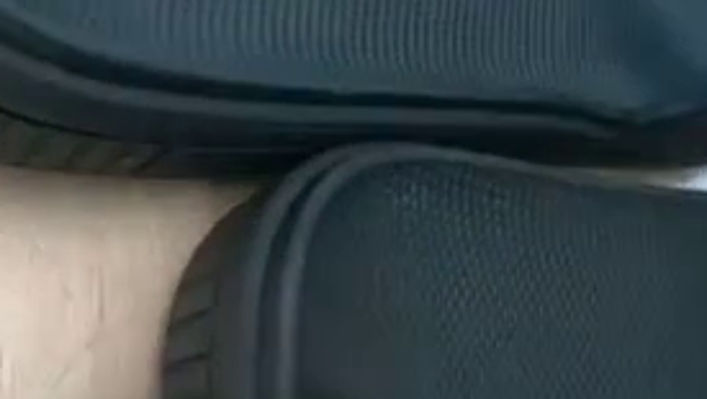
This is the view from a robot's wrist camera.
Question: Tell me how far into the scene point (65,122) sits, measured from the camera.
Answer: 8.9 centimeters.

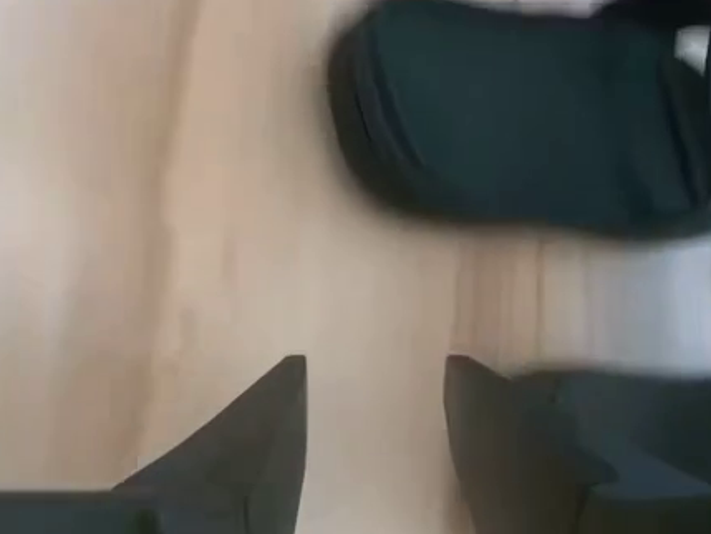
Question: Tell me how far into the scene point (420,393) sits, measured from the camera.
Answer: 18.5 centimeters.

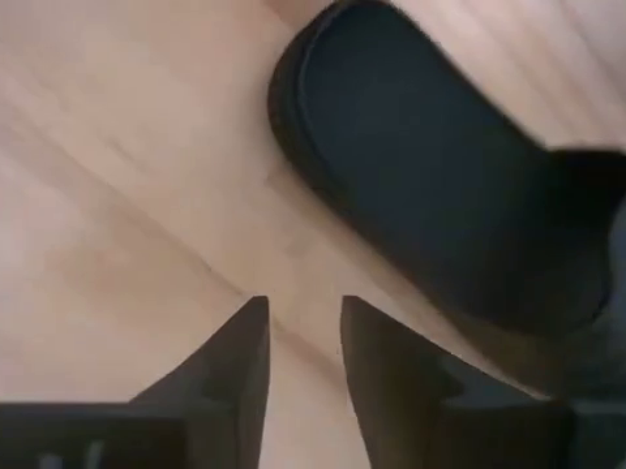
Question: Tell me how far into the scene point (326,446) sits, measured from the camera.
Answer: 20.8 centimeters.

